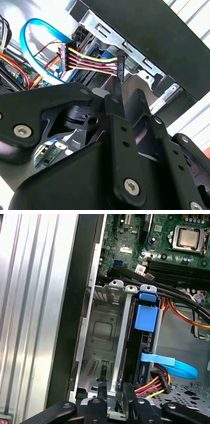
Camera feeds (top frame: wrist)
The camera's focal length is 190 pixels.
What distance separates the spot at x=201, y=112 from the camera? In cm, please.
38.9 centimeters
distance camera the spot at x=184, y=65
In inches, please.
6.0 inches
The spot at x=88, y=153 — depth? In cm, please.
7.8 centimeters
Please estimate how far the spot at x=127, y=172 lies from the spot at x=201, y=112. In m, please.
0.373 meters
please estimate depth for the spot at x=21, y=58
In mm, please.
322 millimeters
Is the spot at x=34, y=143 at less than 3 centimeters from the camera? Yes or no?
no
